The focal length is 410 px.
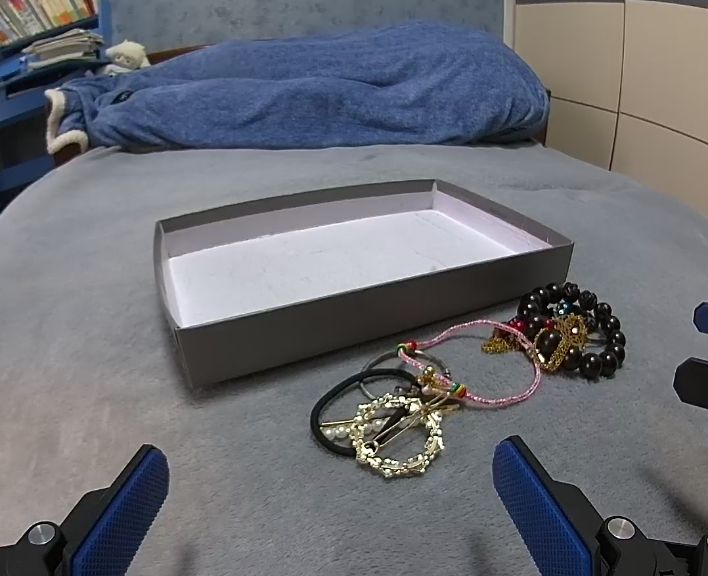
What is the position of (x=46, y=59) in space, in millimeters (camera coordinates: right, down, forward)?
(-912, -743, 823)

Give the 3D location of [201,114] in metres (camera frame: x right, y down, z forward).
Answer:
(-0.374, -0.446, 0.904)

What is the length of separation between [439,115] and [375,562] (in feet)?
3.488

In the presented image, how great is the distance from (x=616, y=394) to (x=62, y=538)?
0.811 ft

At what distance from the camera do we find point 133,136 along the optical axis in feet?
2.769

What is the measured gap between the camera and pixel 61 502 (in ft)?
0.393

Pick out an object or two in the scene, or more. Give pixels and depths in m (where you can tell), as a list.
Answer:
- shallow grey box [265,330]: 0.187 m
- wardrobe [692,63]
- pink cord bracelet [489,389]
- rumpled blue blanket [331,90]: 0.967 m
- black hair tie [331,405]
- gold ring-shaped hair clip [397,435]

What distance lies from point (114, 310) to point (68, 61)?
117.7 centimetres

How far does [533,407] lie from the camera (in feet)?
0.597

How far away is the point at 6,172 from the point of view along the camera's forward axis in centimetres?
120.7

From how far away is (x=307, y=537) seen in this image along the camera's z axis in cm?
12.3

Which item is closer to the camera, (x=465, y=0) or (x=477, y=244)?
(x=477, y=244)

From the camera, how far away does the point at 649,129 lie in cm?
112.1

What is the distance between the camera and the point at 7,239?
0.381 metres

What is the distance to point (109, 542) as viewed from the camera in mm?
60

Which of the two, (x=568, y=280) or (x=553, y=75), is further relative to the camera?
(x=553, y=75)

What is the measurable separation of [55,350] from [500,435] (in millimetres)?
266

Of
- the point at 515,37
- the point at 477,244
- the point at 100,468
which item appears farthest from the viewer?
the point at 515,37
